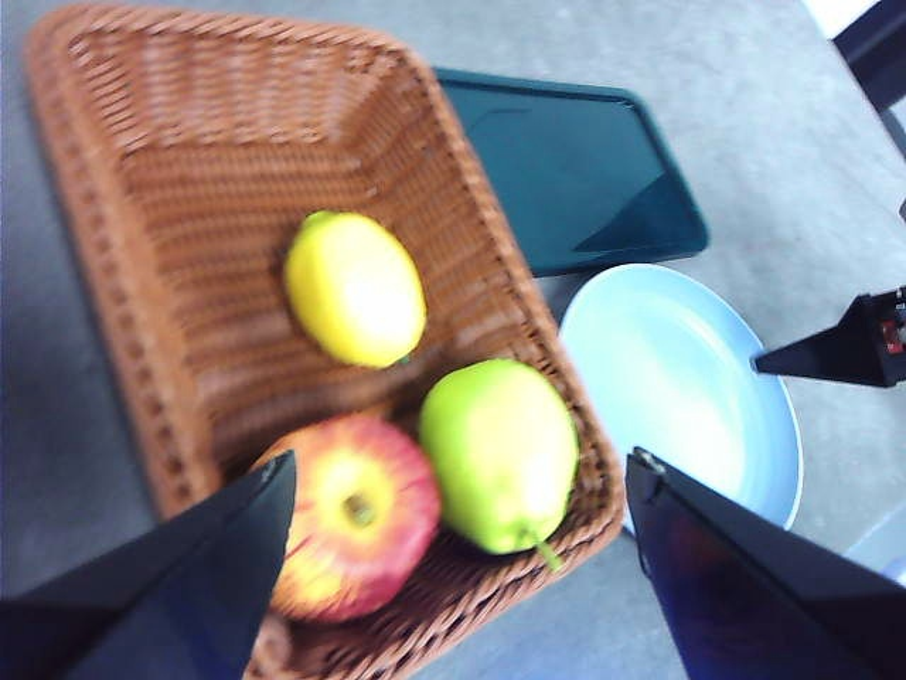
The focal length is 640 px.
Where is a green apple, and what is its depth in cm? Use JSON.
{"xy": [500, 452], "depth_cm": 26.2}
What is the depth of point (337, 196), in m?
0.366
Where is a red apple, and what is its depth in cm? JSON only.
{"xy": [353, 512], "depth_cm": 22.8}
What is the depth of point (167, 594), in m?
0.068
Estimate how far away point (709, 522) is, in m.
0.082
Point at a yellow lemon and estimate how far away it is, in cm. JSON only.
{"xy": [353, 288], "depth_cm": 28.2}
